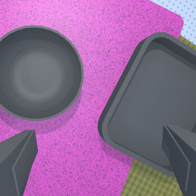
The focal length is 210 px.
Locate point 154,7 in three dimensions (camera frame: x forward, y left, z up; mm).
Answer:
(346, -90, 145)

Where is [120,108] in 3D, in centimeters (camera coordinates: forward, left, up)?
(33.6, -3.6, -1.6)

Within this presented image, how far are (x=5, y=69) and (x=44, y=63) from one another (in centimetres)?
5.3

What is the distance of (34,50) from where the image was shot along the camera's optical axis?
1.000 feet

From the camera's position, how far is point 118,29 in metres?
0.335

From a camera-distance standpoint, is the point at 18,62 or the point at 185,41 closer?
the point at 18,62

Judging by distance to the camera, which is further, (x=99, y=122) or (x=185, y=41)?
(x=185, y=41)

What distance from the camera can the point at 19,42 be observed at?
11.38 inches

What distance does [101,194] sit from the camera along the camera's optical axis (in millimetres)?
336

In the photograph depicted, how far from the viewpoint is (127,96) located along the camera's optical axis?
33.8 cm

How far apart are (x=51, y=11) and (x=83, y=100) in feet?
0.458

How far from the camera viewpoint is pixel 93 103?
33.0 centimetres

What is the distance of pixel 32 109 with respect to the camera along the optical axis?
0.969ft

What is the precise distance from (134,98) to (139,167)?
0.113 metres

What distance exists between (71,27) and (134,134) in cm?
19.1

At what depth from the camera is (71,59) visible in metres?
0.302

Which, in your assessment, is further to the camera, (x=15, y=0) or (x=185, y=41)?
(x=185, y=41)

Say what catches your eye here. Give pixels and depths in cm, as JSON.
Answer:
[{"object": "bowl", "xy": [34, 73], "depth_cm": 30.8}, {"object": "tray", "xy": [161, 99], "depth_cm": 34.9}]
